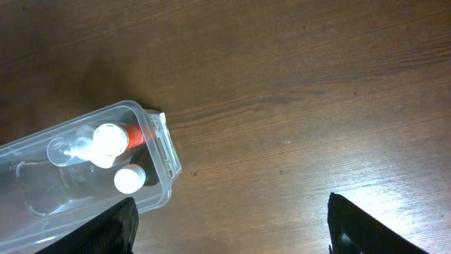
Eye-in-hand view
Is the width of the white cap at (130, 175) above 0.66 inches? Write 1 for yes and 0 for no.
1

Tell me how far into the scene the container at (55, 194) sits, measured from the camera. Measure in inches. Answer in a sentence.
Seen from the camera, the container at (55, 194) lies at a depth of 15.5 inches.

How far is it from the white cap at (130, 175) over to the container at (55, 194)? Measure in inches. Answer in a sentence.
A string stretched from the white cap at (130, 175) to the container at (55, 194) would measure 9.6 inches.

